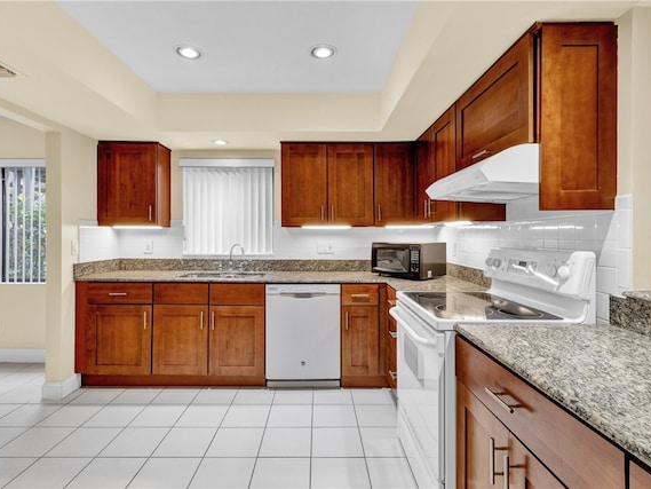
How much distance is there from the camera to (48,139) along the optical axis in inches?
113

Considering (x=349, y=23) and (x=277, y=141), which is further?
(x=277, y=141)

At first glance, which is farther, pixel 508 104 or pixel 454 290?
pixel 454 290

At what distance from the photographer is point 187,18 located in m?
1.98

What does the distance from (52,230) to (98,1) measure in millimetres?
1831

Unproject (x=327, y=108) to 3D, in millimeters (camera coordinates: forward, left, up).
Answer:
(3050, -17, 1132)

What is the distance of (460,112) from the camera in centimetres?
227

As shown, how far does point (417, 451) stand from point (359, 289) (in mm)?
1399

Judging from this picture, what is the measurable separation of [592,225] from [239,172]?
2.95 meters

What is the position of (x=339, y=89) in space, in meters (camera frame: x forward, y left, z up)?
(2.96, -0.11, 1.24)

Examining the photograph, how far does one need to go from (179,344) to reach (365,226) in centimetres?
190

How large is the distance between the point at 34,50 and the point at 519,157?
230 centimetres

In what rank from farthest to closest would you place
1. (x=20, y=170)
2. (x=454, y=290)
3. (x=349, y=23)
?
(x=20, y=170) → (x=454, y=290) → (x=349, y=23)

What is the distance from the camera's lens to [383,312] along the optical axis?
10.0 ft

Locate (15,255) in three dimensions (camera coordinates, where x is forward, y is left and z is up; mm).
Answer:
(3609, 3106, -114)

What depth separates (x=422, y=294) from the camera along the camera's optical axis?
2234mm

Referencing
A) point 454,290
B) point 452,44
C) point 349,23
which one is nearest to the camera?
point 452,44

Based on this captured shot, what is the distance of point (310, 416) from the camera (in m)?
2.57

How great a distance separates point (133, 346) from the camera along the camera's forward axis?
302 centimetres

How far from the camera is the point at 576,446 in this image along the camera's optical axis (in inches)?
32.0

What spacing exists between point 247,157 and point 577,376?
3305 mm

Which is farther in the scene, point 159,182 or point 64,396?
point 159,182

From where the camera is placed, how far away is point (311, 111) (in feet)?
9.98
